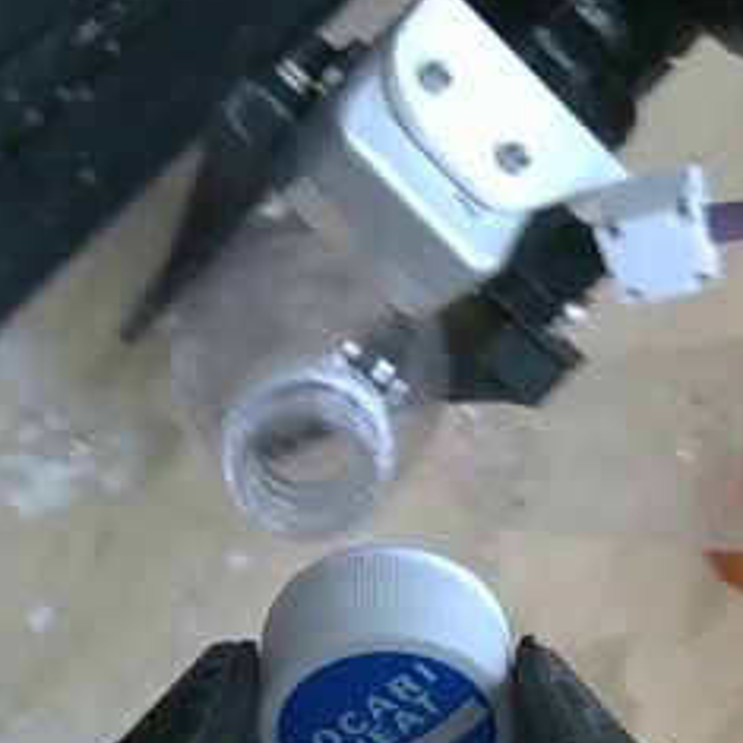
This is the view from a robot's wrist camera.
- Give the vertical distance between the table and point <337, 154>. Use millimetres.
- 190 mm
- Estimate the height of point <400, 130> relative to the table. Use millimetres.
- 194 mm
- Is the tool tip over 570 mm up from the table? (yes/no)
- no
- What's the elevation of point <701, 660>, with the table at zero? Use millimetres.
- 0 mm
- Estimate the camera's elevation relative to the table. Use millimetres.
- 380 mm
